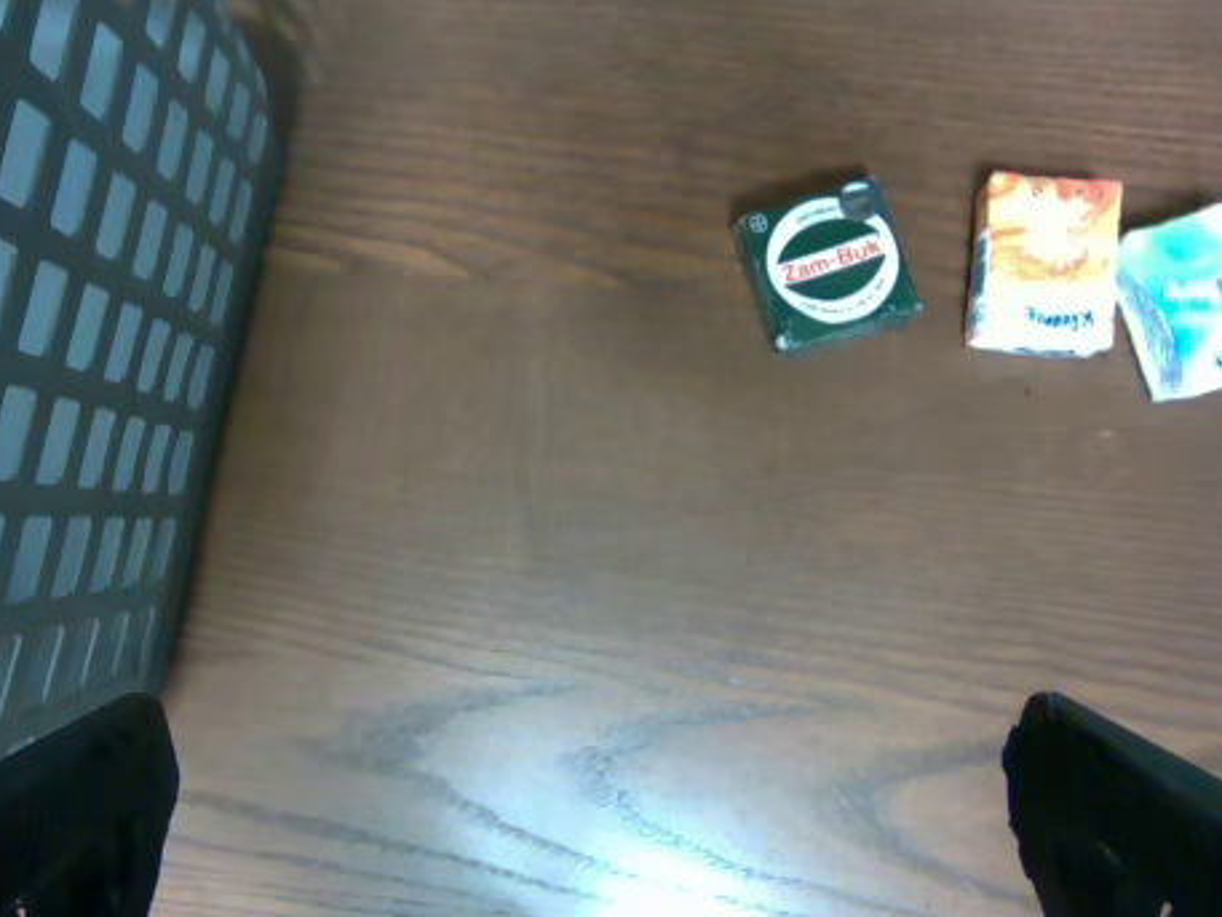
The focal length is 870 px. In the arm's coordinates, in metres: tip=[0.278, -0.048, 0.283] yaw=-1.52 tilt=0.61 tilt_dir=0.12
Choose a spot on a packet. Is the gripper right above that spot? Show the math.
Packet: at (1207, 314)
Going straight down, the gripper lands at: (607, 612)
Offset right in the picture: about 0.244 m
Offset up in the picture: about 0.124 m
Picture right, in the arm's axes = (cos(yaw), sin(yaw)) = (cos(-1.52), sin(-1.52)) = (0.051, -0.999)
Picture up, in the arm's axes = (-sin(yaw), cos(yaw)) = (0.999, 0.051)
Move = offset right * picture right + offset up * picture up = 0.244 * (0.051, -0.999) + 0.124 * (0.999, 0.051) = (0.136, -0.237) m
New position = tip + move = (0.278, -0.048) + (0.136, -0.237) = (0.414, -0.285) m
Length of the move = sqrt(0.136^2 + (-0.237)^2) = 0.273 m
Lined up (within 0.02 m)? 0.273 >= 0.02, so no
